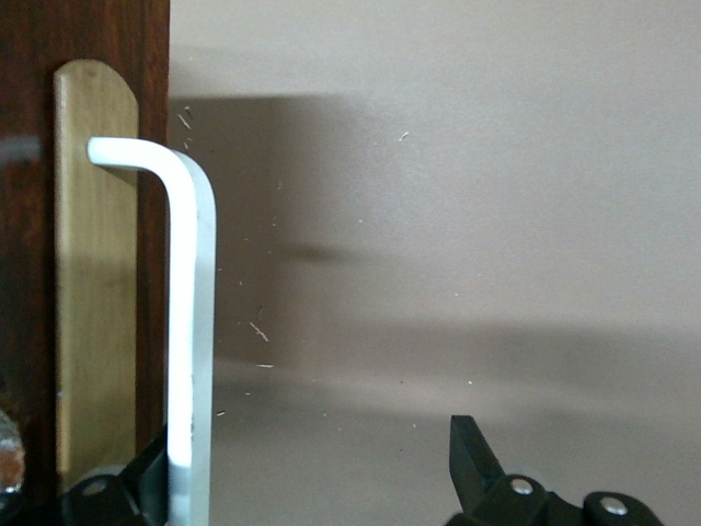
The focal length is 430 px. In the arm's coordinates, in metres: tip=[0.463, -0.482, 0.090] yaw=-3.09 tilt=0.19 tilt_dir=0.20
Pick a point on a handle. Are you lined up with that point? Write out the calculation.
Handle: pixel (187, 329)
Spot straight below the gripper: (367, 350)
Error right in the image ≈ -0.020 m
Error up in the image ≈ 0.054 m
Image right, in the arm's axes = (cos(yaw), sin(yaw)) = (cos(-3.09), sin(-3.09)) = (-0.999, -0.052)
Image up, in the arm's axes = (-sin(yaw), cos(yaw)) = (0.052, -0.999)
Move = error right × image right + error up × image up = -0.020 × (-0.999, -0.052) + 0.054 × (0.052, -0.999) = (0.023, -0.053) m
New position = tip + move = (0.463, -0.482) + (0.023, -0.053) = (0.486, -0.535) m
Distance to move = √(0.023² + (-0.053)²) = 0.058 m
Lined up (within 0.02 m)? 0.058 ≥ 0.02, so no
